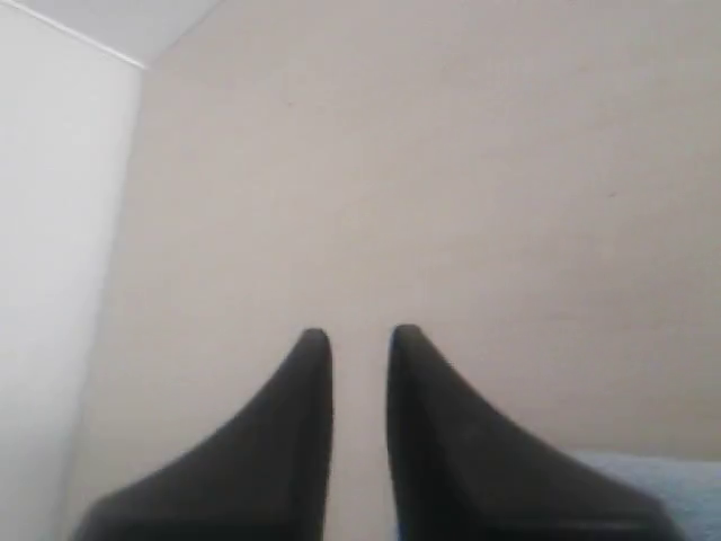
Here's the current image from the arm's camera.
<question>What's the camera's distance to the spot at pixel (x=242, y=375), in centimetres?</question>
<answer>35.1 cm</answer>
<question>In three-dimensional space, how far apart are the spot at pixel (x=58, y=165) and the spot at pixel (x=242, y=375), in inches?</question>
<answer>12.6 in</answer>
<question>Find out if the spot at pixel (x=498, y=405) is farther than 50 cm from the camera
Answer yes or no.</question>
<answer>no</answer>
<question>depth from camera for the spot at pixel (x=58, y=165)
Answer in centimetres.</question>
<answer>53.2 cm</answer>
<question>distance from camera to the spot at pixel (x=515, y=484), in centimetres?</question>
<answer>6.0 cm</answer>
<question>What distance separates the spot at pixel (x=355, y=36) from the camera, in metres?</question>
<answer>0.372 m</answer>
